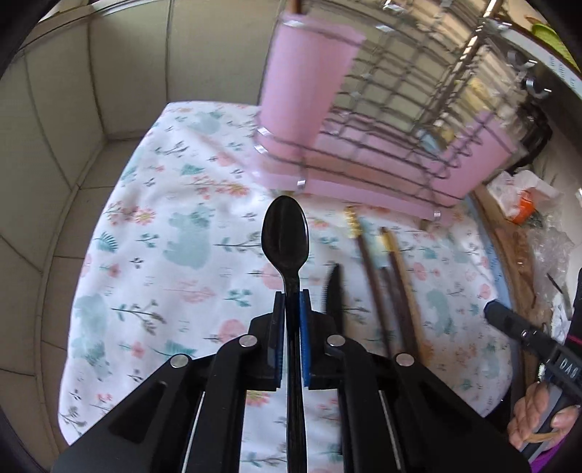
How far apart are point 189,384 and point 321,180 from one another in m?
0.186

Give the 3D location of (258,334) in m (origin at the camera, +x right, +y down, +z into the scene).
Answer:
(-0.014, 0.039, 0.087)

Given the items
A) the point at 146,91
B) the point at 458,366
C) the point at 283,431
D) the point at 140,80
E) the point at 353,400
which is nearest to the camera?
the point at 353,400

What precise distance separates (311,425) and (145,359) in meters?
0.127

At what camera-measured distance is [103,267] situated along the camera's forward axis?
13.4 cm

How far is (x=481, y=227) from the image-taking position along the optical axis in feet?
0.981

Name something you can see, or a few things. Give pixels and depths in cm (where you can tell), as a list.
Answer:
- floral cloth (153,255): 15.7 cm
- wire rack (400,109)
- pink rack (367,146): 24.5 cm

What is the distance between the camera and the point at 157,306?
0.453 ft

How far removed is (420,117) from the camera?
45.4 centimetres

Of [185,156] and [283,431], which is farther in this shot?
[185,156]

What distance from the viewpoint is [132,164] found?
0.190 meters

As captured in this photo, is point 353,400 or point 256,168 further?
point 256,168

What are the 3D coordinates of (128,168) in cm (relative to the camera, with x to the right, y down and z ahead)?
(-17.6, -7.7, 18.7)

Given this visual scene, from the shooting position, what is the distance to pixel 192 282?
15.8 cm

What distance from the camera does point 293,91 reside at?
0.136m

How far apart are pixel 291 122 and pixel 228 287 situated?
138mm

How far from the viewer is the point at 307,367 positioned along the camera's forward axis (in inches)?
2.74

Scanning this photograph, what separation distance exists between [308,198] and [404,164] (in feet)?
0.453
